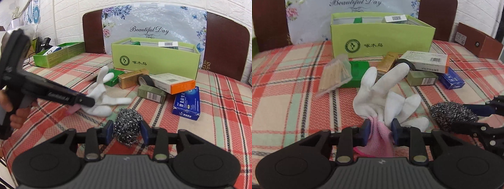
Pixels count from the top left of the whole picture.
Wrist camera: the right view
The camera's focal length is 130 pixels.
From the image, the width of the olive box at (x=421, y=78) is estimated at 3 centimeters.
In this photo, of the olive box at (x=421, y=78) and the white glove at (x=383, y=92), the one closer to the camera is the white glove.
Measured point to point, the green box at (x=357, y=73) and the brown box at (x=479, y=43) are 54 centimeters apart.
